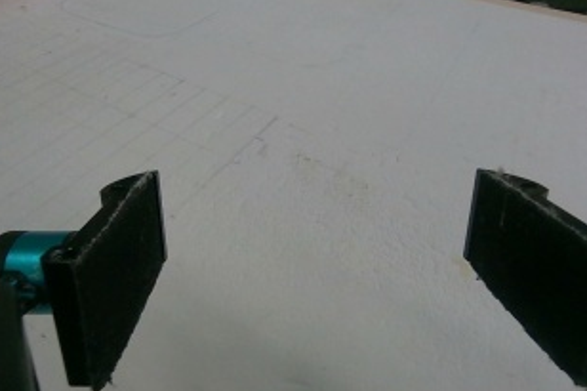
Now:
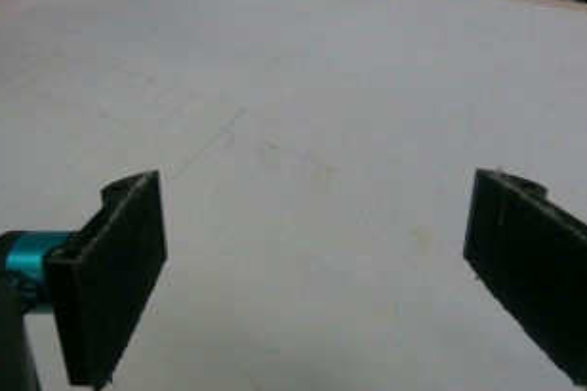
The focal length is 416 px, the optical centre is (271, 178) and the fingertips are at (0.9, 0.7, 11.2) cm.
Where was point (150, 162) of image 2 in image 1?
[179, 167]
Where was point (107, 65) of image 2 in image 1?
[137, 63]
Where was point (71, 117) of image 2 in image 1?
[100, 114]
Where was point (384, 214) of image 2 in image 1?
[422, 238]
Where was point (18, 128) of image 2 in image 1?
[46, 123]
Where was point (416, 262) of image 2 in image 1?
[457, 293]
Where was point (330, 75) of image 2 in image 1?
[366, 86]
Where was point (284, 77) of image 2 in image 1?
[319, 85]
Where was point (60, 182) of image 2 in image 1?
[87, 182]
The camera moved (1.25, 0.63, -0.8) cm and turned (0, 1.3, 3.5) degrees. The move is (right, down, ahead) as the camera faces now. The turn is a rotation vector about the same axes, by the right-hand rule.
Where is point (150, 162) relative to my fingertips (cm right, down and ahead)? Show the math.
Same point in image 1: (179, 167)
Lens distortion: small
Without the rotation = (179, 167) rotated by (0, -1.3, -3.5) degrees = (169, 173)
Shift in x = 169 - 150 = 19 px
Pixels from centre = 169 - 271 = -102 px
Depth = (focal length × move right - pixels from centre × move ahead) / shift = (416 × 1.25 - (-102) × (-0.8)) / 19 = (520 - 81.6) / 19 = 438.4 / 19 = 23.1 cm
Right of the camera = (x - centre x) × depth / focal length = (150 - 271) × 23.1 / 416 = -6.7 cm
Down from the camera = (y - centre y) × depth / focal length = (162 - 178) × 23.1 / 416 = -0.9 cm
From the fingertips = (right, down, depth) - fingertips = (-6.7, -0.9, 23.1) - (0.9, 0.7, 11.2) = (-7.6, -1.6, 11.9) cm
If I closed now, would that point be between the fingertips? no
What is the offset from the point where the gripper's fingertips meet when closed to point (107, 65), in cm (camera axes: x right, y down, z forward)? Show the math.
Same point in image 1: (137, 63)
Lens distortion: small
Without the rotation = (137, 63) rotated by (0, -1.3, -3.5) degrees = (120, 71)
Shift in x = 120 - 107 = 13 px
Pixels from centre = 120 - 271 = -151 px
Depth = (focal length × move right - pixels from centre × move ahead) / shift = (416 × 1.25 - (-151) × (-0.8)) / 13 = (520 - 120.8) / 13 = 399.2 / 13 = 30.7 cm
Right of the camera = (x - centre x) × depth / focal length = (107 - 271) × 30.7 / 416 = -12.1 cm
Down from the camera = (y - centre y) × depth / focal length = (65 - 178) × 30.7 / 416 = -8.3 cm
From the fingertips = (right, down, depth) - fingertips = (-12.1, -8.3, 30.7) - (0.9, 0.7, 11.2) = (-13.0, -9.0, 19.5) cm
If I closed now, would that point be between the fingertips? no
